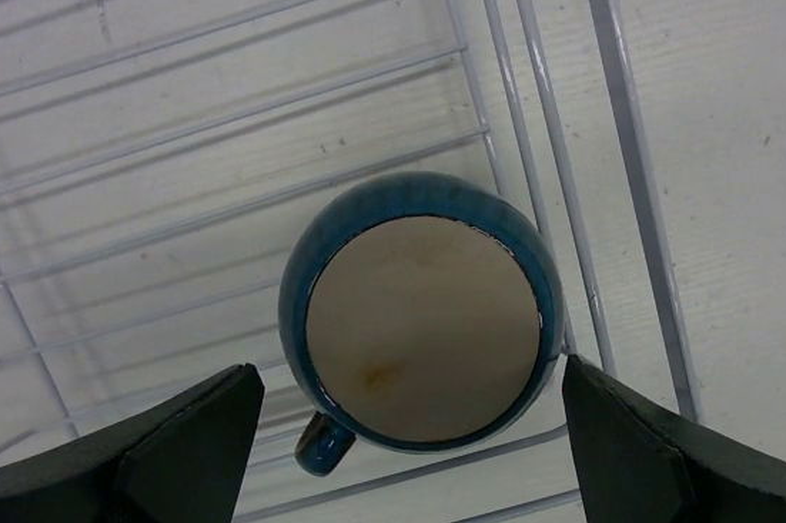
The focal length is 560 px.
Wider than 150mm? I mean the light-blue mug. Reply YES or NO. NO
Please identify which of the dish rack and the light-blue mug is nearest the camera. The light-blue mug, by the look of it.
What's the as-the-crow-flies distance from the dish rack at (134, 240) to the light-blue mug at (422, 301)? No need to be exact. 148mm or so.
